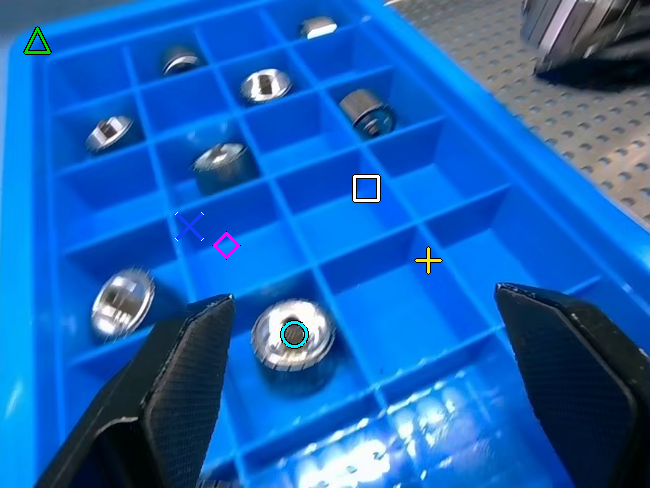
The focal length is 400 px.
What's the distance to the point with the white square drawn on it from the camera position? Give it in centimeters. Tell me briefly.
Maybe 22.3 cm.

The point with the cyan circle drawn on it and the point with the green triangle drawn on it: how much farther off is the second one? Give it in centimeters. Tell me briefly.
By about 8.5 cm.

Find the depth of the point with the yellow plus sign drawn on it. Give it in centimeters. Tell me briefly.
Approximately 18.2 cm.

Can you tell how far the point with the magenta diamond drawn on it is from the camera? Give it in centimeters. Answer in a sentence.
The point with the magenta diamond drawn on it sits about 21.7 cm away.

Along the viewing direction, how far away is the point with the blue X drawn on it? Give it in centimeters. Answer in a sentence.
Its depth is about 19.7 cm.

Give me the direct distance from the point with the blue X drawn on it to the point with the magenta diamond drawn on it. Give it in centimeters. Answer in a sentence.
They're about 2.6 cm apart.

